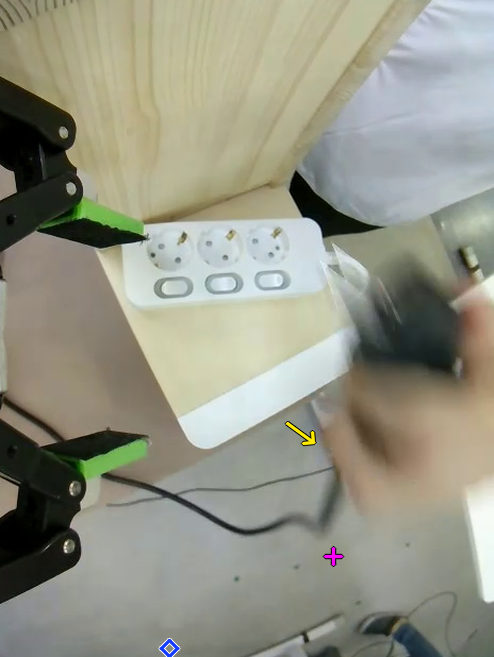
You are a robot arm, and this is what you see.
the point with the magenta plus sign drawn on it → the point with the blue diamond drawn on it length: 0.8 m.
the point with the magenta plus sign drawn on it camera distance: 1.4 m.
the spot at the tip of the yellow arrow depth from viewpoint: 1.4 m.
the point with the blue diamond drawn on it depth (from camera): 1.2 m.
